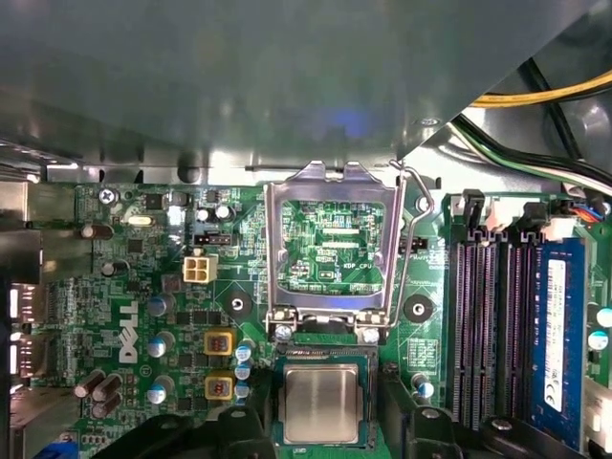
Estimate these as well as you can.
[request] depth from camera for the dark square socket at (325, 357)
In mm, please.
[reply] 153 millimeters
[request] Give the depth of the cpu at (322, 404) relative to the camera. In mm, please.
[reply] 151 millimeters
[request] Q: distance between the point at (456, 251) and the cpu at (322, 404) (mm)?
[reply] 82 millimeters
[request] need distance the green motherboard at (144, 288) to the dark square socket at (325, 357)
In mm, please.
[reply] 81 millimeters
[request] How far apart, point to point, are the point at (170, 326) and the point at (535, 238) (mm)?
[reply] 149 millimeters
